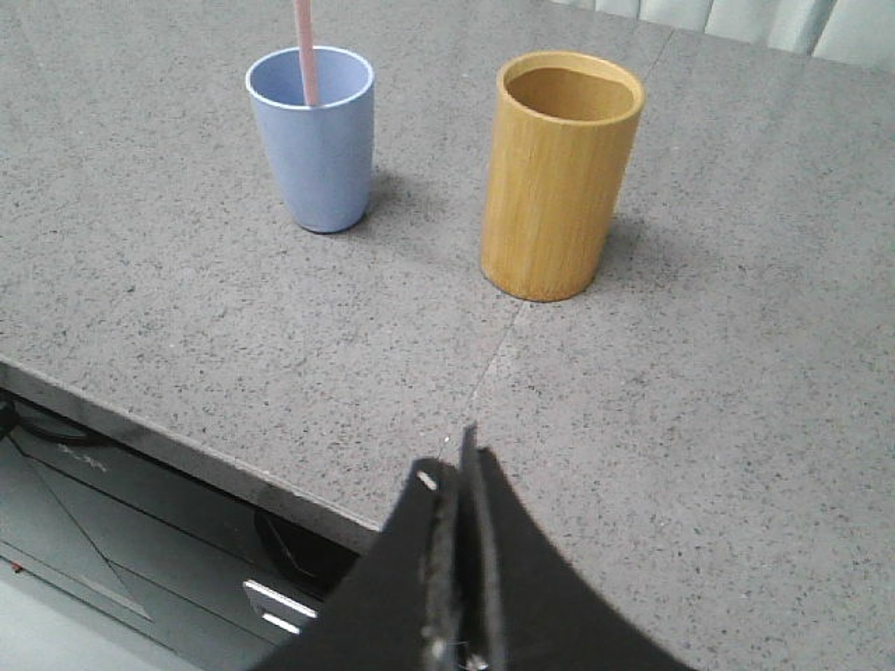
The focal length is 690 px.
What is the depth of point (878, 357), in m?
0.425
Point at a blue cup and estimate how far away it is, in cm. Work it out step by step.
Pixel: (318, 146)
Opposite edges: (265, 153), (373, 122)
Apparent size = sqrt((373 - 265)**2 + (153 - 122)**2) = 112 px
Real size ~ 7.2 cm
Depth = focal length * real size / apparent size = 690 * 7.2 / 112 = 44.4 cm
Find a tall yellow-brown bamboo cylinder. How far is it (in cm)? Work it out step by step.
Pixel: (569, 105)
Opposite edges: (550, 300), (574, 54)
Apparent size = sqrt((574 - 550)**2 + (300 - 54)**2) = 247 px
Real size ~ 14.8 cm
Depth = focal length * real size / apparent size = 690 * 14.8 / 247 = 41.3 cm
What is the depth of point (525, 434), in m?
0.379
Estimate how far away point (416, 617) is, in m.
0.070
